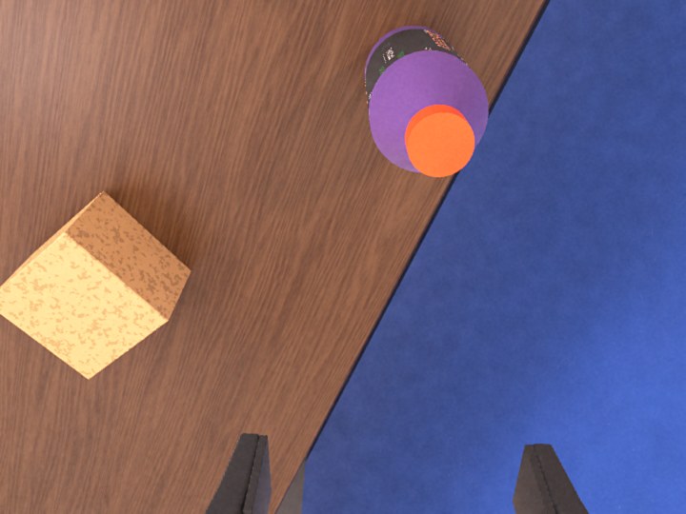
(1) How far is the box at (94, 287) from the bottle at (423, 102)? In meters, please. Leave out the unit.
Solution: 0.256
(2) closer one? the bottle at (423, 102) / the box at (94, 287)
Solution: bottle
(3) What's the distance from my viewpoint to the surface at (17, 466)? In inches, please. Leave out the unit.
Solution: 22.8
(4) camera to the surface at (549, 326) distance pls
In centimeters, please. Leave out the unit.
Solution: 76.1
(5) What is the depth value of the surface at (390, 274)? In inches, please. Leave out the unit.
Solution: 18.1
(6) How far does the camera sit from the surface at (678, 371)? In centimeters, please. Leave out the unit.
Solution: 53.3
